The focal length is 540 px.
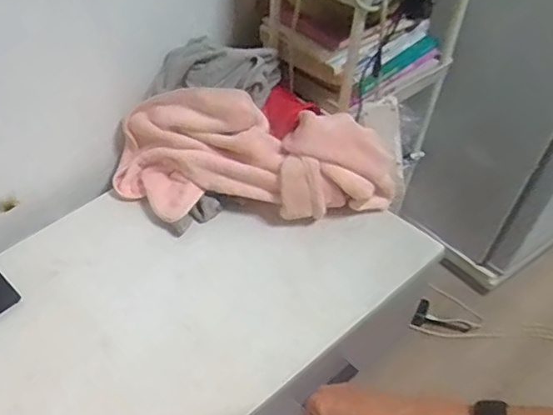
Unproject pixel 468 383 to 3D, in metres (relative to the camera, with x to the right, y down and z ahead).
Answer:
(0.466, 0.444, 1.455)

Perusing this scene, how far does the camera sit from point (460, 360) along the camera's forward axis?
1437mm

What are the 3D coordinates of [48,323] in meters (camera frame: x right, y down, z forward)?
(-0.360, 0.185, 0.799)

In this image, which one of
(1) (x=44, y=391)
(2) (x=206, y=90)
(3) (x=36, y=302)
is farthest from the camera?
(2) (x=206, y=90)

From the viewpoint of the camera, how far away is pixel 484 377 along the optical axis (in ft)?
4.733

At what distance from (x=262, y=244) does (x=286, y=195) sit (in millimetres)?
94

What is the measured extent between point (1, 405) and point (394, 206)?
767 mm

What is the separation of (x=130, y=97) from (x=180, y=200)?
215 mm

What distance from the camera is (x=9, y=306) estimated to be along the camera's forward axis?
815 millimetres

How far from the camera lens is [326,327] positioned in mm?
832

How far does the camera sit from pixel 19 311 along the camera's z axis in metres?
0.810

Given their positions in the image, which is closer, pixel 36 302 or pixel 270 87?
pixel 36 302

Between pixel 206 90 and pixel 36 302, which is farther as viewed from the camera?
pixel 206 90

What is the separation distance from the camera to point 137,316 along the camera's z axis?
0.825 metres

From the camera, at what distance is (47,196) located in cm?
99.1

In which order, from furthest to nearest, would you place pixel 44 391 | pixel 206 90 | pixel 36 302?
pixel 206 90 → pixel 36 302 → pixel 44 391

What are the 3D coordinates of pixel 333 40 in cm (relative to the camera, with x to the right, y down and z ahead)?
(9.2, -29.3, 101.7)

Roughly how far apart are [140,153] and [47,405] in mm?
494

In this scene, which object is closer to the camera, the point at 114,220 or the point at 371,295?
the point at 371,295

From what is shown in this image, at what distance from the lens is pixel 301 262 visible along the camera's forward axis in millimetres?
944

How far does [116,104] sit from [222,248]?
336 mm

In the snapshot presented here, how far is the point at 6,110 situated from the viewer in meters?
0.931

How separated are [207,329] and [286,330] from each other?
120mm
